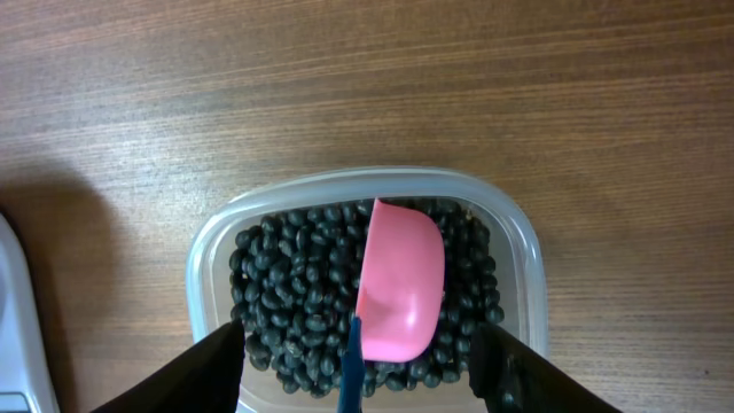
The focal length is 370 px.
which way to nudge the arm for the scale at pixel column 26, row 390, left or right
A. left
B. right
A

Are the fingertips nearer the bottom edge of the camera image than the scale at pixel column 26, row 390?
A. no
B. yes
A

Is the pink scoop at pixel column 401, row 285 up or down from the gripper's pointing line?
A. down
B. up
A

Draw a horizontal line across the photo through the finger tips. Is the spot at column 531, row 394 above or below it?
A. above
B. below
B

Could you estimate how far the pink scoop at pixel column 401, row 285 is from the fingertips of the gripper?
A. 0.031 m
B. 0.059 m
B

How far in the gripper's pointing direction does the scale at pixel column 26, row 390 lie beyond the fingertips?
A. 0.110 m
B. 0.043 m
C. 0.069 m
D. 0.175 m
A

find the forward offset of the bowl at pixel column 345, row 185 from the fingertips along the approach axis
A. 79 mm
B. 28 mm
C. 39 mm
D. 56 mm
A

